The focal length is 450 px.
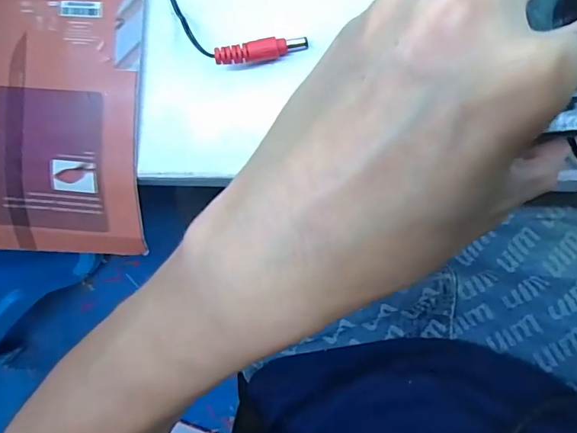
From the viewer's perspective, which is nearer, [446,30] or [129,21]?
[446,30]

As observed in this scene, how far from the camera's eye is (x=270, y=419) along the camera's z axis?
391mm

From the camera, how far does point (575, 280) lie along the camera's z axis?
14.89 inches

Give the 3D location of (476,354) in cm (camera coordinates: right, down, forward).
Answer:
(16.3, 11.5, 39.2)

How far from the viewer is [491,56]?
94 millimetres

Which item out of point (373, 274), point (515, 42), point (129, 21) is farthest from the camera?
point (129, 21)

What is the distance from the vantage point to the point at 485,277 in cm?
37.7

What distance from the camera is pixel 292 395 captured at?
39.5 centimetres

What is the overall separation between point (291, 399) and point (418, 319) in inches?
5.05

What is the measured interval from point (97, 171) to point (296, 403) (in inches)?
9.92

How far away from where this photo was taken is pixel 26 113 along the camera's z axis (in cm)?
24.5

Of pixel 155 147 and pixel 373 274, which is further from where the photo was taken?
pixel 155 147

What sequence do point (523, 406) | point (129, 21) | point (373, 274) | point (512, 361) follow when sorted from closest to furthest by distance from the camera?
point (373, 274), point (129, 21), point (523, 406), point (512, 361)

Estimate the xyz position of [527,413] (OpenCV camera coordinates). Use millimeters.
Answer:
(181, 145, 345)

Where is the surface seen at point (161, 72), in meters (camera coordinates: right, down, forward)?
(-0.064, -0.075, 0.229)

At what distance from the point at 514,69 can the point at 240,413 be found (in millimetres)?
415

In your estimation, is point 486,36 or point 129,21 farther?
point 129,21

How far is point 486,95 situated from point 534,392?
1.139 feet

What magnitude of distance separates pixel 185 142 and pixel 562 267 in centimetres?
33.4

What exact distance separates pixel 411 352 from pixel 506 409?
0.261 ft

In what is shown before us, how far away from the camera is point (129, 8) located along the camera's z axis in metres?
0.224

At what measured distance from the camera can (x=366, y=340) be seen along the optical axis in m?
0.412

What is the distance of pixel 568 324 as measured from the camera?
0.370 metres
